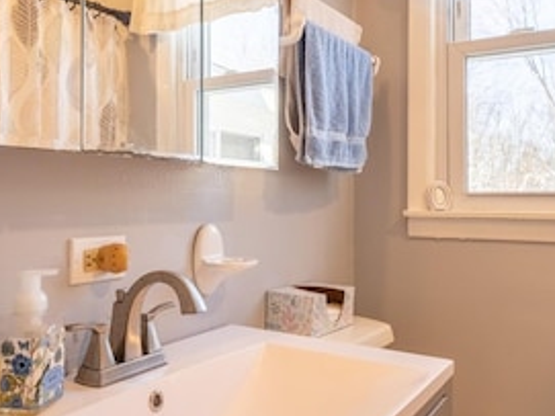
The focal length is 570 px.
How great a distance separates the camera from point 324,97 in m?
1.46

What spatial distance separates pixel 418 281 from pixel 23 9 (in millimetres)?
1355

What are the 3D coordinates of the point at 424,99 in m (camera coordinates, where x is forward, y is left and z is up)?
(1.79, -0.44, 0.33)

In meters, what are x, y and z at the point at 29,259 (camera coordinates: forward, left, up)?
(0.85, 0.38, -0.08)

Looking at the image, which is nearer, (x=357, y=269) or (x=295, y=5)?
(x=295, y=5)

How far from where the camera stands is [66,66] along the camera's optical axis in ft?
2.87

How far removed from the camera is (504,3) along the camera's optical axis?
5.68 feet

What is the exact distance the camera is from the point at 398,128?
1.84 m

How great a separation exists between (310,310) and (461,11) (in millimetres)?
1033

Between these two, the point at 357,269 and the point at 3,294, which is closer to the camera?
the point at 3,294

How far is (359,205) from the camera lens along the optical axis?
1898 mm

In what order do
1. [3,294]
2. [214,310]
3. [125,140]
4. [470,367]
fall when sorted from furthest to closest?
1. [470,367]
2. [214,310]
3. [125,140]
4. [3,294]

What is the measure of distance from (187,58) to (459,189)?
39.3 inches

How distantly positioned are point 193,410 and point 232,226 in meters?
0.48

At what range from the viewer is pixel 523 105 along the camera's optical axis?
5.62 ft

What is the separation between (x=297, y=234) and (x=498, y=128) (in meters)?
0.69

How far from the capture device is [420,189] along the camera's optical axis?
5.86ft

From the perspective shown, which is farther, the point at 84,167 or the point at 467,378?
the point at 467,378

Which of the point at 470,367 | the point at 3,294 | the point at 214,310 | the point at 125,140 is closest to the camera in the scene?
the point at 3,294

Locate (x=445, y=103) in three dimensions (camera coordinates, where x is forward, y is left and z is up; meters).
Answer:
(1.79, -0.50, 0.32)

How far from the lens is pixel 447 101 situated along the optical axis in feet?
5.87

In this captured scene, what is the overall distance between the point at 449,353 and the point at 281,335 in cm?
77

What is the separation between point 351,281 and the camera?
1893 millimetres
